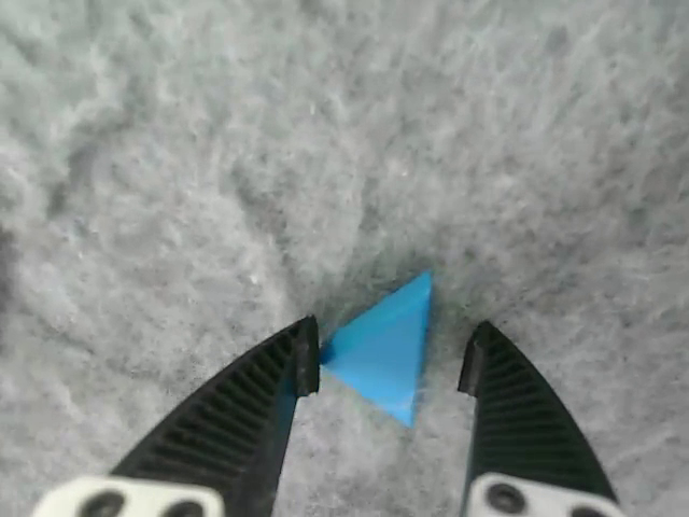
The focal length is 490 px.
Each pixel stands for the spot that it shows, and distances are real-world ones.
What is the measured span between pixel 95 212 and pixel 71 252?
0.051 ft

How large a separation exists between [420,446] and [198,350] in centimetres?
7.3

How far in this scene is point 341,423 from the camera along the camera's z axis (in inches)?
5.75

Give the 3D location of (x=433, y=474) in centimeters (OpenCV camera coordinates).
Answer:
(2.9, 7.0, 15.4)

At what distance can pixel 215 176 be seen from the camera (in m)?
0.110

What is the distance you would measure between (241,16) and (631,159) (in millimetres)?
81

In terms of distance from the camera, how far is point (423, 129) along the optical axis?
0.099 meters

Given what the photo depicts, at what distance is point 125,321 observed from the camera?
0.136 meters

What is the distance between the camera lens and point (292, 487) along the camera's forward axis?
0.538 feet

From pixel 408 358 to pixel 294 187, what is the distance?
5.1cm

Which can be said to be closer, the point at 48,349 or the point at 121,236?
the point at 121,236

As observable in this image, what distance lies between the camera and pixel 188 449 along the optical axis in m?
0.086

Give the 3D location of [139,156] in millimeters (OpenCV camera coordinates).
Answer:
(-44, -21, 109)

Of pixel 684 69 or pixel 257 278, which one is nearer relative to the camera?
pixel 684 69

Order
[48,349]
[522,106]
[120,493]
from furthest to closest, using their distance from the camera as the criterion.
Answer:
[48,349]
[522,106]
[120,493]

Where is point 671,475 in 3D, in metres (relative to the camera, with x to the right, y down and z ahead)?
(0.098, 0.066, 0.144)

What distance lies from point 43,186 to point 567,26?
0.372 ft

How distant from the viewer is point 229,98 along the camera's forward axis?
100 millimetres

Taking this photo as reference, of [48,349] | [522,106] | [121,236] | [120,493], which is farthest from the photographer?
[48,349]

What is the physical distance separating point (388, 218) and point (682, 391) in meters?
0.092

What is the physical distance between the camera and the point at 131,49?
0.314ft

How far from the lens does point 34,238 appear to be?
0.122 meters
